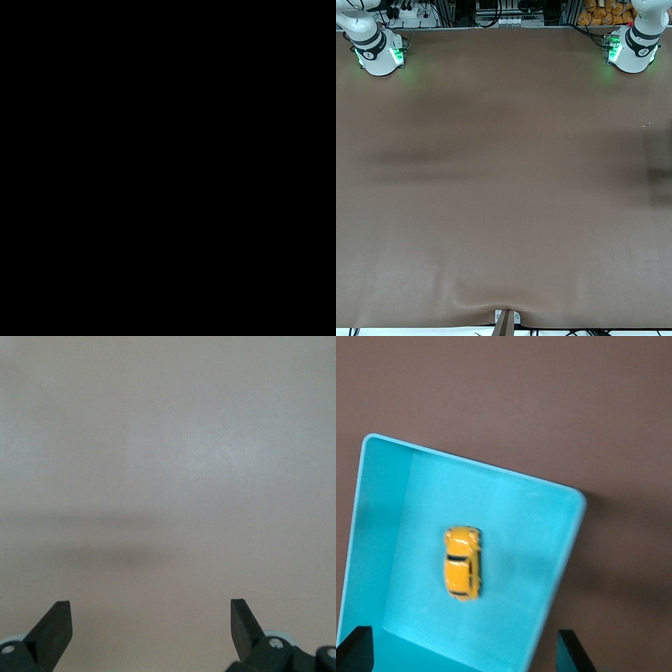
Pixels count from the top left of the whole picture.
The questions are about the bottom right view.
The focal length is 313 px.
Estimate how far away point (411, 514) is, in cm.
45.8
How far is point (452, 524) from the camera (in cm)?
44.5
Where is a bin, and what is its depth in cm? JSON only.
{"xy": [547, 599], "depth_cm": 32.8}
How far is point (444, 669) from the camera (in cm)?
47.0
